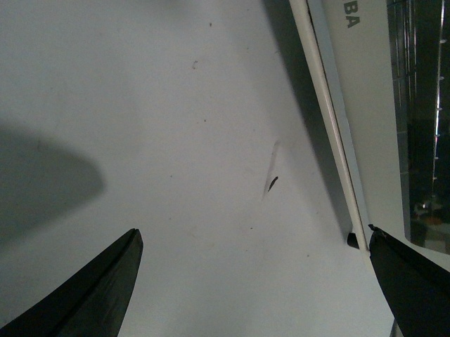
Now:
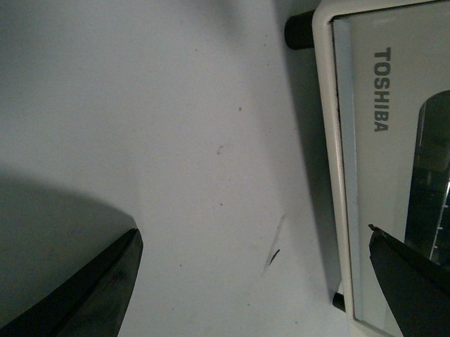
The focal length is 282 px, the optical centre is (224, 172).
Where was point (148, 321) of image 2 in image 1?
[147, 227]
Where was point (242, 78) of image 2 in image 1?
out of view
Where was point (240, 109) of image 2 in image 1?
[210, 24]
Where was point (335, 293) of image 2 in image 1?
[349, 234]
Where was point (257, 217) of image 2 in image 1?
[247, 140]
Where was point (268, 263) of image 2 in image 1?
[268, 189]
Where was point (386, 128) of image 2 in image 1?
[358, 20]
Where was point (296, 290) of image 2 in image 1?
[303, 222]
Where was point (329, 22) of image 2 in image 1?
out of view
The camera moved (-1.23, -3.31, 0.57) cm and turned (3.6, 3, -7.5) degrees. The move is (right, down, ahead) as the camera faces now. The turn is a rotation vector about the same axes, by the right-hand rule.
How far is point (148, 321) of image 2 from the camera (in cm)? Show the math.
Match in image 1: (147, 227)
Lens distortion: small
Without the rotation = (147, 227) rotated by (-3.6, -3, 7.5) degrees = (122, 235)
Parallax in y = 235 − 321 = -86 px
Pixels from centre = 235 − 172 = 63 px
Depth = (focal length × move down − pixels from centre × move ahead) / parallax = (282 × (-3.31) − 63 × 0.57) / (-86) = (-933.42 − 35.91) / (-86) = -969.33 / (-86) = 11.3 cm
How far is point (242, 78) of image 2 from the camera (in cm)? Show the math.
Match in image 1: out of view, so can't triangulate
Depth ≈ 12.8 cm
